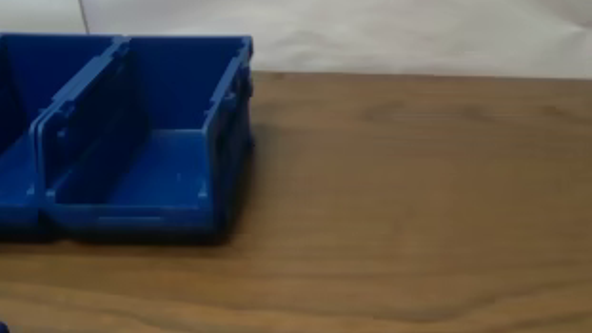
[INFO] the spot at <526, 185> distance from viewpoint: 17.1 inches
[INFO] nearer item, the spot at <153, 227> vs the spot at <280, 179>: the spot at <153, 227>
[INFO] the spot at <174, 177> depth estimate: 18.0 inches
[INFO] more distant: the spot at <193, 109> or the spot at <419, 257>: the spot at <193, 109>
